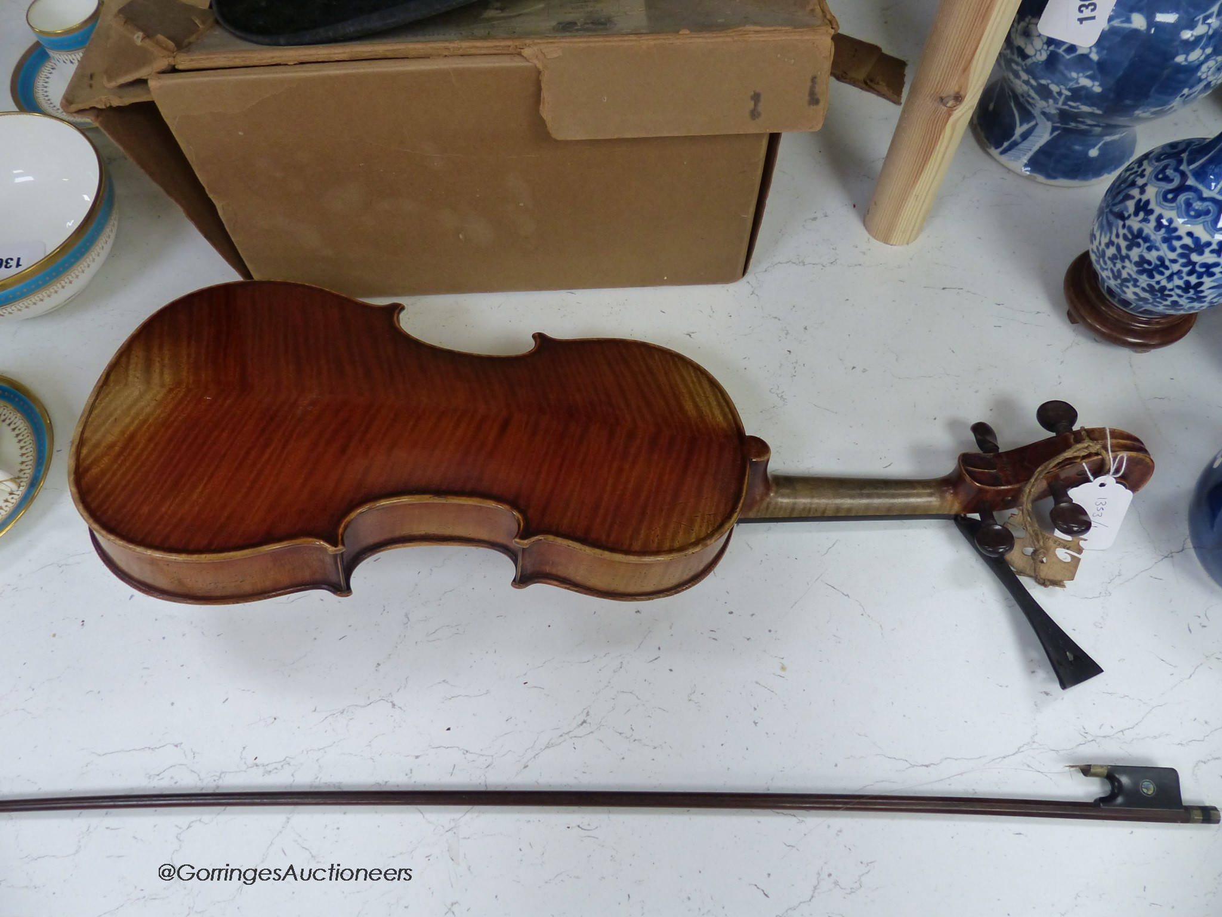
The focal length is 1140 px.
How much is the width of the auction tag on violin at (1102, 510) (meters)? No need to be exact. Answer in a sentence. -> The true width of the auction tag on violin at (1102, 510) is 0.03 m.
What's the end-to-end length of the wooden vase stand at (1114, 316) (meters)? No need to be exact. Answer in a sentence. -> The longest side of the wooden vase stand at (1114, 316) is approximately 0.07 m.
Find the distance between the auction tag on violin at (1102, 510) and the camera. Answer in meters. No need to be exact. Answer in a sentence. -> The image puts the auction tag on violin at (1102, 510) at a depth of 0.61 m.
